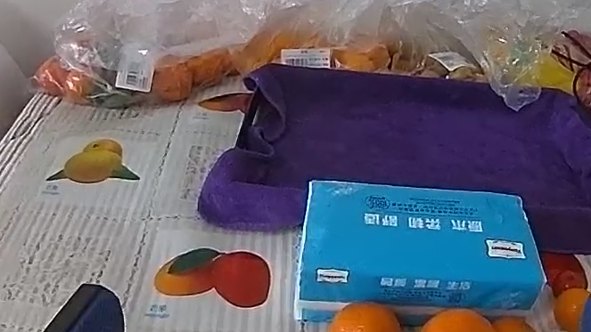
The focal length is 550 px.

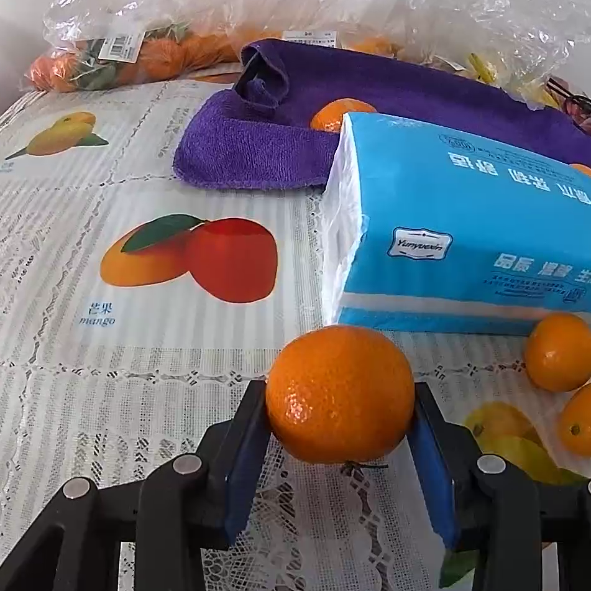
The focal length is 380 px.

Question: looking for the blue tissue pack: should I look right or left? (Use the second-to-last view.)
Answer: Right.

